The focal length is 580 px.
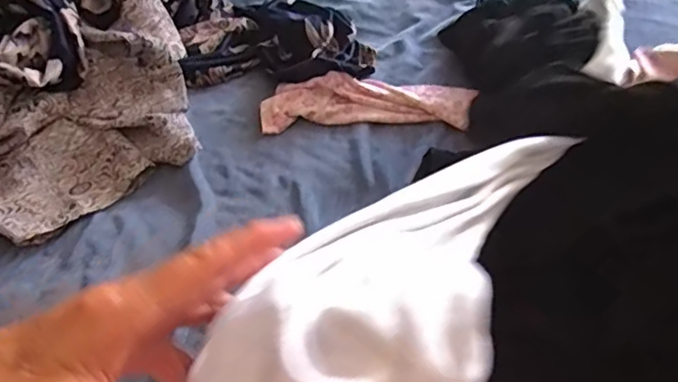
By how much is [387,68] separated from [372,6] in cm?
12.4

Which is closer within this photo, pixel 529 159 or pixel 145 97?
pixel 529 159

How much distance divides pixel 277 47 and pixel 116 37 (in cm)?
17.1

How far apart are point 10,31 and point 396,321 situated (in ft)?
1.678

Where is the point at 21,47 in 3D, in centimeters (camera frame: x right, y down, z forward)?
(-29.5, -13.4, 53.9)

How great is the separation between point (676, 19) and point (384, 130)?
0.398m

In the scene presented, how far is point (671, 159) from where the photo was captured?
0.387 meters

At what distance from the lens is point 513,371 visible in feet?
1.336

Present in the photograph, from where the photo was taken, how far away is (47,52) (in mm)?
554

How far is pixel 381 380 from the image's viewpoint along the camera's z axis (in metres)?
0.187

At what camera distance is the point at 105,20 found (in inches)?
24.15

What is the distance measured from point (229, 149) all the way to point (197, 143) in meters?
0.035

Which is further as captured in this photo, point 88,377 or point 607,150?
point 607,150

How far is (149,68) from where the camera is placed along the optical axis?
0.592 m

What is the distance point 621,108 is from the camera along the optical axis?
1.323 ft

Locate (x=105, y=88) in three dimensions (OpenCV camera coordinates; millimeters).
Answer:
(-240, -105, 594)

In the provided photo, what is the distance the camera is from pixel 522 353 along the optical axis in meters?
0.408

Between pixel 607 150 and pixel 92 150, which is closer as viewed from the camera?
pixel 607 150

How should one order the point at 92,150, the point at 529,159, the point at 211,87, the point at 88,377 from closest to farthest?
the point at 88,377
the point at 529,159
the point at 92,150
the point at 211,87

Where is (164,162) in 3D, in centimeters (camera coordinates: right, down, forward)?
(-16.5, -2.7, 54.8)

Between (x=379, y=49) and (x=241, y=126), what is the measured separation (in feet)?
0.621

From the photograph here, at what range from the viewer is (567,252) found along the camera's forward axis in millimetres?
413

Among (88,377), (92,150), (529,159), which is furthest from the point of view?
(92,150)
